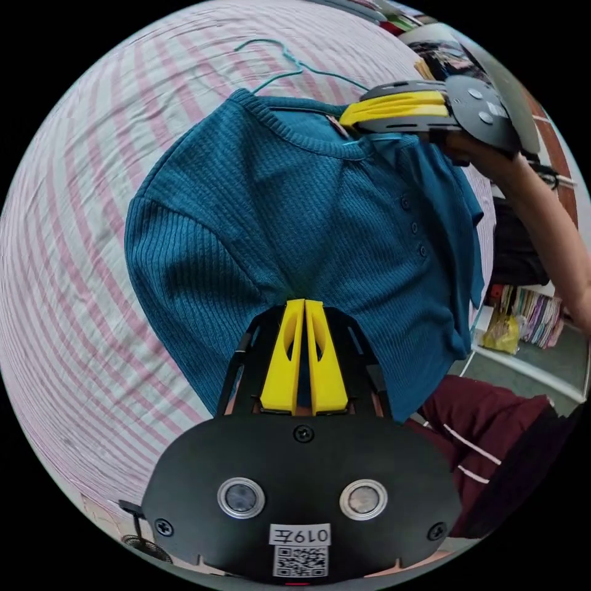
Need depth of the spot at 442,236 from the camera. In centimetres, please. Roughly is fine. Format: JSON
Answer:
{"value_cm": 28}
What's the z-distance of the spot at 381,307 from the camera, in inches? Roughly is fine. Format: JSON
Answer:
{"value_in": 9}
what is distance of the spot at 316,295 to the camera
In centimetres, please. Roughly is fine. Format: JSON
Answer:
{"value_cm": 20}
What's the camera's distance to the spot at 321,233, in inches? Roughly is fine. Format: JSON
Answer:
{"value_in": 7}
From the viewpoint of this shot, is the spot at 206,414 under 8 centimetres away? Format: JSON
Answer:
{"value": false}
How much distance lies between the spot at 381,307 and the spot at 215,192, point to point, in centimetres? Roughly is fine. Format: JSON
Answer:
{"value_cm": 25}
